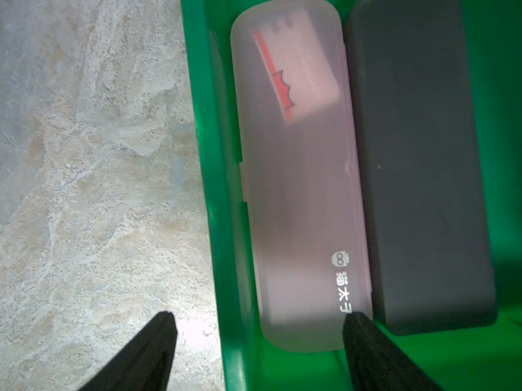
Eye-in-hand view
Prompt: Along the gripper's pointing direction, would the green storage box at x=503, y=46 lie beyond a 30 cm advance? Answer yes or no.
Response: No

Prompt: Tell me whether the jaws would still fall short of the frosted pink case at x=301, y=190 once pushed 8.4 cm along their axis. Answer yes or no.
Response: No

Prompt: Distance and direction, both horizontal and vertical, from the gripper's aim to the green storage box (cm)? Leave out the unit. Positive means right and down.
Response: [17.2, -10.7]

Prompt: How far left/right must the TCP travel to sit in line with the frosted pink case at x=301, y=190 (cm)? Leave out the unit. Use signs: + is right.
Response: 2.6

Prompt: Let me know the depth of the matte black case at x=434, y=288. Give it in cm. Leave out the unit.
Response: 13.2

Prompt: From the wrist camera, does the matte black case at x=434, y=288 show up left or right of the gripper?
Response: right

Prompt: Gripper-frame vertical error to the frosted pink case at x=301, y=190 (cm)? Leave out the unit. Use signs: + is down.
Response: -2.9

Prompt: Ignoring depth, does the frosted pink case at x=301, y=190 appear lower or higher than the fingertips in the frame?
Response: Higher

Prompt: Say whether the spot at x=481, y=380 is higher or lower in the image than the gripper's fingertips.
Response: Lower

